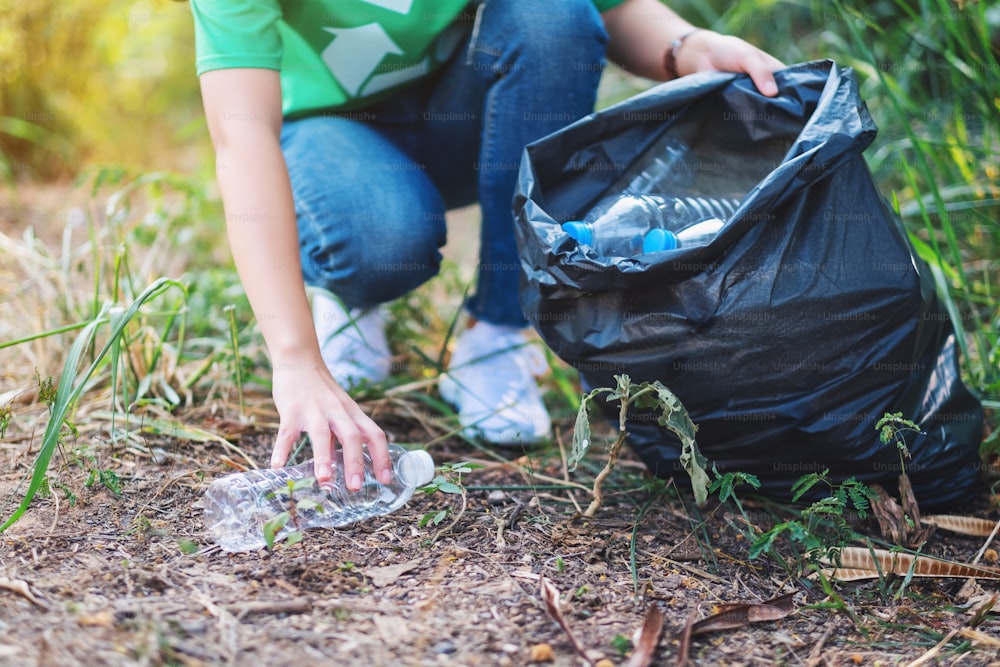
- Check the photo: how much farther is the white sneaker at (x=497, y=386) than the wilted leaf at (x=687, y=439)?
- Around 383 mm.
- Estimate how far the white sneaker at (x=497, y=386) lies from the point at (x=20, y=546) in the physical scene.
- Around 572 mm.
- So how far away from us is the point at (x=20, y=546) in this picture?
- Around 1097 mm.
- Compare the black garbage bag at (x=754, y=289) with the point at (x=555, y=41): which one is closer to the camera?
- The black garbage bag at (x=754, y=289).
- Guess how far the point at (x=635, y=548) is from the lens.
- Around 1171 mm.
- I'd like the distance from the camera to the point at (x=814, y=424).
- Around 1174 mm.
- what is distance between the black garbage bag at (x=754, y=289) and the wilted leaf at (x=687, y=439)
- Around 151 mm.
